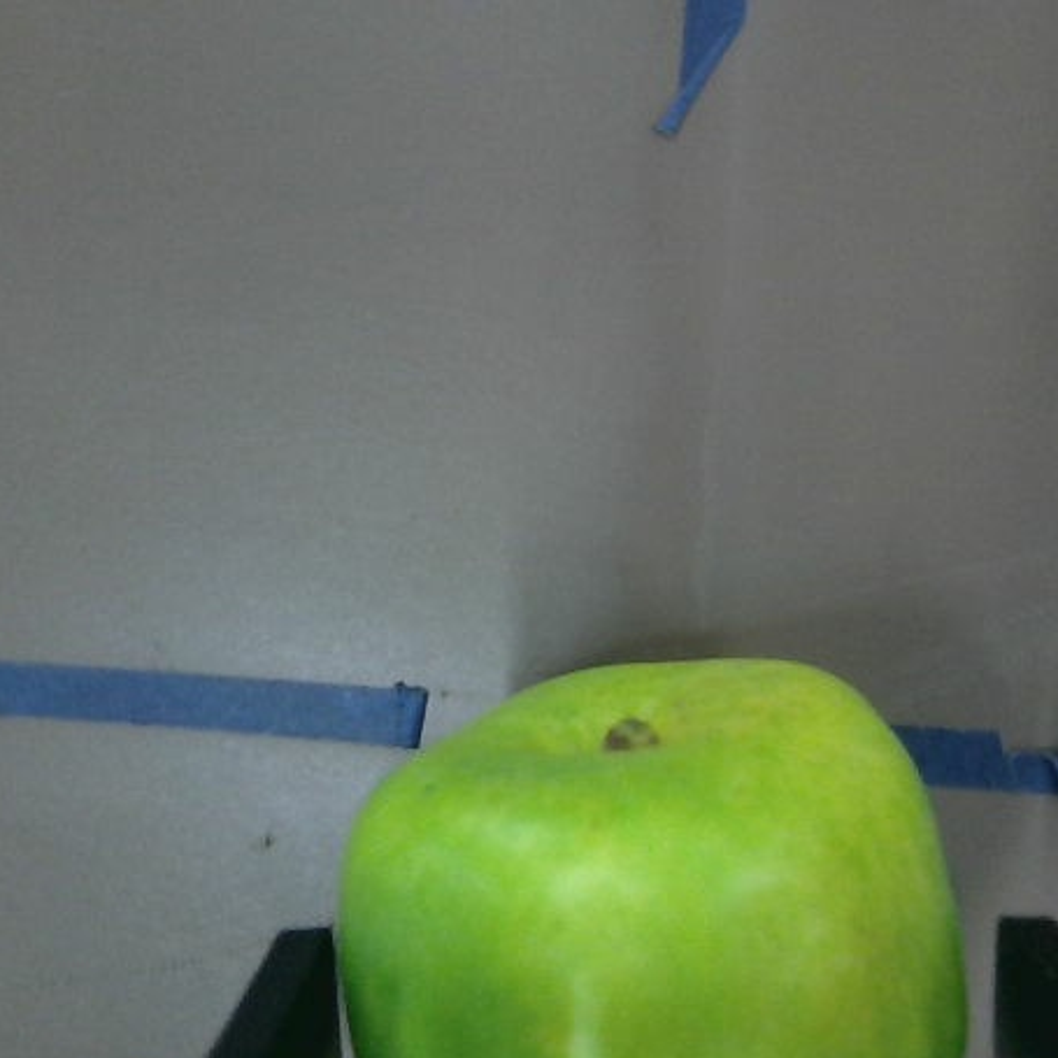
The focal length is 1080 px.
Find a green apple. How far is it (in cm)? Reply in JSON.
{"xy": [654, 894], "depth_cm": 12.2}
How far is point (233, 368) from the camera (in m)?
0.186
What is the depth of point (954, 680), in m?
0.176
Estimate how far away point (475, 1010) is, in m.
0.124
